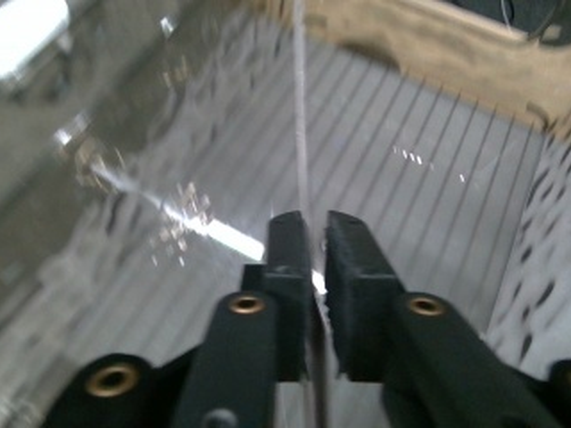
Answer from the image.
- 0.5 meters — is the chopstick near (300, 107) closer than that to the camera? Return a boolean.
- true
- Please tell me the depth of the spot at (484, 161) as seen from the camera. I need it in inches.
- ~7.8 inches
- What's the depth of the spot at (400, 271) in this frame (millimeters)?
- ~171 millimeters
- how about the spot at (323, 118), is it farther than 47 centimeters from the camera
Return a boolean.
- false
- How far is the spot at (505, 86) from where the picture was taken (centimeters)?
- ~20.4 centimeters
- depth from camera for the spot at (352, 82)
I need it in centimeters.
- ~21.3 centimeters
